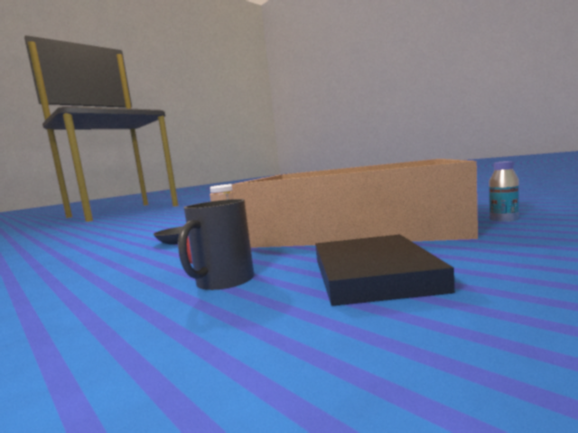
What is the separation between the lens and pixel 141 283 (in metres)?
0.467

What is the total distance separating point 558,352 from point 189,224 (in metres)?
0.349

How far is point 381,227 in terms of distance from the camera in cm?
54.1

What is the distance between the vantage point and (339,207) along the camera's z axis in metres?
0.553

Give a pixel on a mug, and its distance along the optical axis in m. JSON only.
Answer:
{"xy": [217, 244], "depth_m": 0.400}

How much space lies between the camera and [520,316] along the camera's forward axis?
27.3cm

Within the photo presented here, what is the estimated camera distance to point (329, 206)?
55.7 centimetres

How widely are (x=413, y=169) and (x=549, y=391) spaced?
0.370 meters

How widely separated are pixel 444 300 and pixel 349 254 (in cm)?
12.0

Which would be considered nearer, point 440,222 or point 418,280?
point 418,280

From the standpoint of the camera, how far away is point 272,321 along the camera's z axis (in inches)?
12.23

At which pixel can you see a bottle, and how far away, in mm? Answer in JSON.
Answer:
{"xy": [504, 193], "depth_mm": 589}

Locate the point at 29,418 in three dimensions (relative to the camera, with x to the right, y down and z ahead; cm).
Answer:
(-17.0, 13.2, 21.4)

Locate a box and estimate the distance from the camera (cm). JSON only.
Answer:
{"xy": [381, 271], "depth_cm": 33.3}

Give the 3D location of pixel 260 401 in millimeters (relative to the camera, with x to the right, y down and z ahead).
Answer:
(-18, 117, 206)

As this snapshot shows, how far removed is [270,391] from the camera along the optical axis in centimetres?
21.5

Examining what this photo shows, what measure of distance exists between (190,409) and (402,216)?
425 mm

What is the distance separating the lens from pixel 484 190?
1008 mm

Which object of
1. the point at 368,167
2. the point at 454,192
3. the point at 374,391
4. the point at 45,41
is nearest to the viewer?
the point at 374,391

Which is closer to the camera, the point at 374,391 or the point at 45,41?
the point at 374,391
